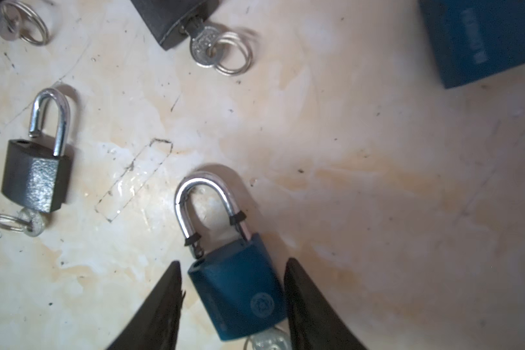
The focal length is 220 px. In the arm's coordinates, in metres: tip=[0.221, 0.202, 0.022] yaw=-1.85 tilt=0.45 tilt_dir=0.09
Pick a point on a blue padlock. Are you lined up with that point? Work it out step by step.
Blue padlock: at (232, 274)
Going straight down, the gripper lands at: (229, 275)
Offset right in the picture ≈ 0.002 m
Offset up in the picture ≈ 0.001 m
Picture right, in the arm's axes = (cos(yaw), sin(yaw)) = (cos(-1.85), sin(-1.85)) = (-0.276, -0.961)
Picture up, in the arm's axes = (-sin(yaw), cos(yaw)) = (0.961, -0.276)
Move = offset right × picture right + offset up × picture up = 0.002 × (-0.276, -0.961) + 0.001 × (0.961, -0.276) = (0.000, -0.002) m
Goal = tip + move = (0.221, 0.202) + (0.000, -0.002) = (0.221, 0.200) m
Distance to move = √(0.000² + (-0.002)²) = 0.002 m
Lined up (within 0.02 m)? 0.002 < 0.02, so yes
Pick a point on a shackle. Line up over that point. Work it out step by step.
Shackle: at (200, 177)
Going straight down, the gripper lands at: (229, 275)
Offset right in the picture ≈ -0.015 m
Offset up in the picture ≈ 0.038 m
Picture right, in the arm's axes = (cos(yaw), sin(yaw)) = (cos(-1.85), sin(-1.85)) = (-0.276, -0.961)
Picture up, in the arm's axes = (-sin(yaw), cos(yaw)) = (0.961, -0.276)
Move = offset right × picture right + offset up × picture up = -0.015 × (-0.276, -0.961) + 0.038 × (0.961, -0.276) = (0.041, 0.004) m
Goal = tip + move = (0.221, 0.202) + (0.041, 0.004) = (0.262, 0.206) m
Distance to move = √(0.041² + 0.004²) = 0.041 m
Lined up to begin with (within 0.02 m)? 0.041 ≥ 0.02, so no
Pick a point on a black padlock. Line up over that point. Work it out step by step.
Black padlock: at (38, 167)
Going straight down, the gripper lands at: (229, 275)
Offset right in the picture ≈ -0.099 m
Offset up in the picture ≈ 0.042 m
Picture right, in the arm's axes = (cos(yaw), sin(yaw)) = (cos(-1.85), sin(-1.85)) = (-0.276, -0.961)
Picture up, in the arm's axes = (-sin(yaw), cos(yaw)) = (0.961, -0.276)
Move = offset right × picture right + offset up × picture up = -0.099 × (-0.276, -0.961) + 0.042 × (0.961, -0.276) = (0.068, 0.084) m
Goal = tip + move = (0.221, 0.202) + (0.068, 0.084) = (0.289, 0.286) m
Distance to move = √(0.068² + 0.084²) = 0.108 m
Lined up to begin with (within 0.02 m)? 0.108 ≥ 0.02, so no
